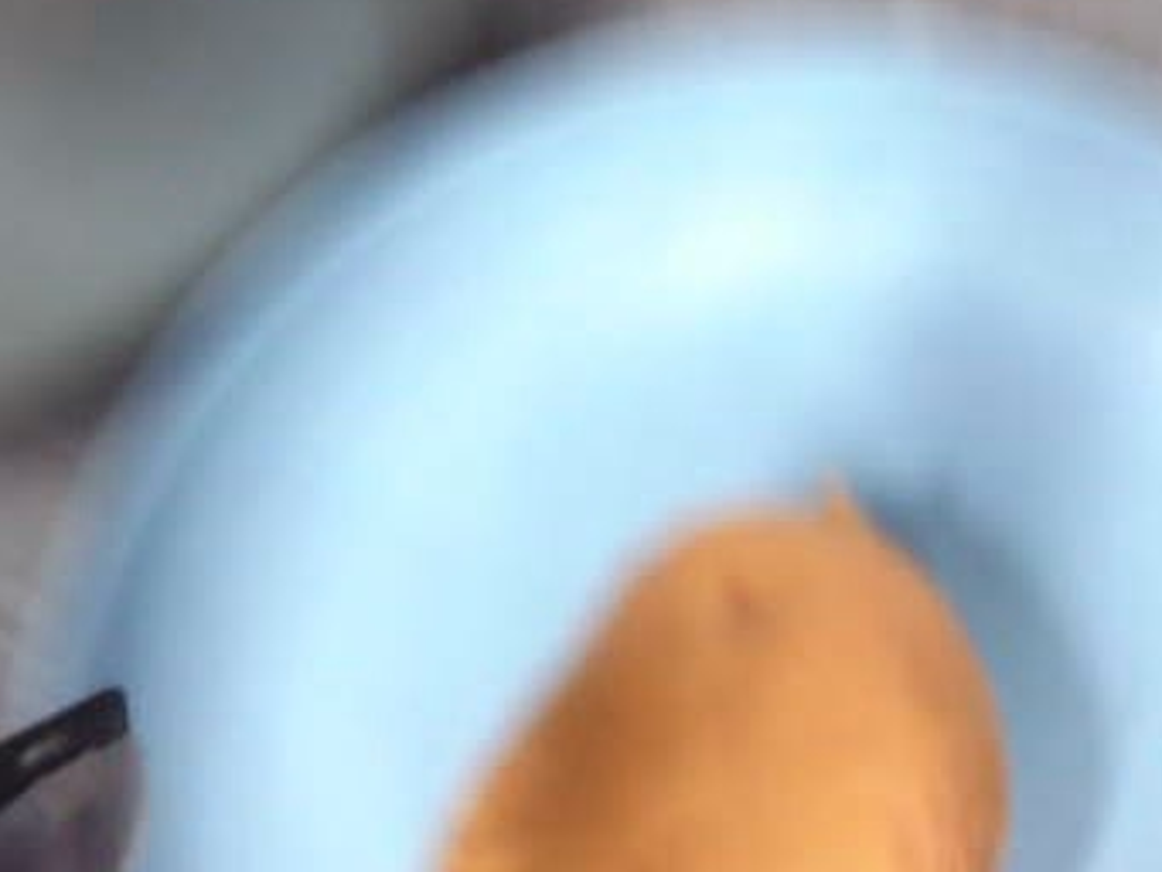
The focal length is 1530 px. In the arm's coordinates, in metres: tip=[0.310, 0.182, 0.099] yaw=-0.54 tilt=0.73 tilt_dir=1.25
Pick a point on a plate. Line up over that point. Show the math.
Plate: at (666, 277)
Spot straight below the gripper: (709, 768)
Error right in the picture: about -0.013 m
Error up in the picture: about 0.078 m
Picture right, in the arm's axes = (cos(yaw), sin(yaw)) = (cos(-0.54), sin(-0.54)) = (0.858, -0.514)
Picture up, in the arm's axes = (-sin(yaw), cos(yaw)) = (0.514, 0.858)
Move = error right * picture right + error up * picture up = -0.013 * (0.858, -0.514) + 0.078 * (0.514, 0.858) = (0.029, 0.074) m
Goal = tip + move = (0.310, 0.182) + (0.029, 0.074) = (0.339, 0.256) m
Distance to move = sqrt(0.029^2 + 0.074^2) = 0.079 m
Lined up before the move (within 0.02 m)? 0.079 >= 0.02, so no
